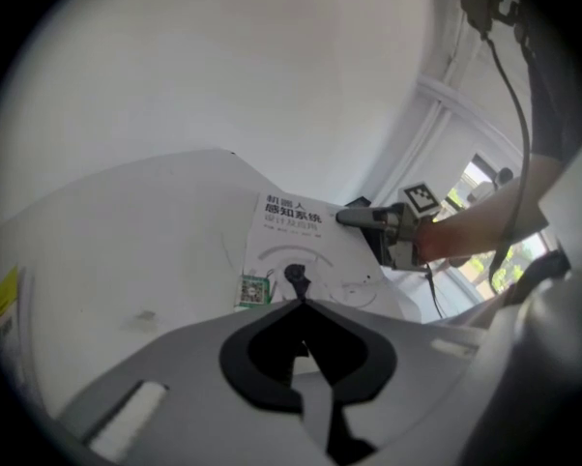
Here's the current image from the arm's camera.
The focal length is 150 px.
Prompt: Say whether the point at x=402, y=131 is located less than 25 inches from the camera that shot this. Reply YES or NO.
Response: NO

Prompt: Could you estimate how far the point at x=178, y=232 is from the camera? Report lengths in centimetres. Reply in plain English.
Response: The estimated depth of the point at x=178, y=232 from the camera is 18 centimetres.

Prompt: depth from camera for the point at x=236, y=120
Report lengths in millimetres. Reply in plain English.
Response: In camera coordinates, the point at x=236, y=120 has a depth of 343 millimetres.

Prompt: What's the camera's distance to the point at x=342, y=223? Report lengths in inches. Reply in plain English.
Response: From where the picture was taken, the point at x=342, y=223 is about 10 inches away.

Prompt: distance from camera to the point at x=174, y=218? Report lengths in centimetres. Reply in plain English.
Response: The camera is separated from the point at x=174, y=218 by 19 centimetres.

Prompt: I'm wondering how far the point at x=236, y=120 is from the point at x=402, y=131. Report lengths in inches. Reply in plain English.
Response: Measured in 3D, the distance from the point at x=402, y=131 to the point at x=236, y=120 is 74 inches.

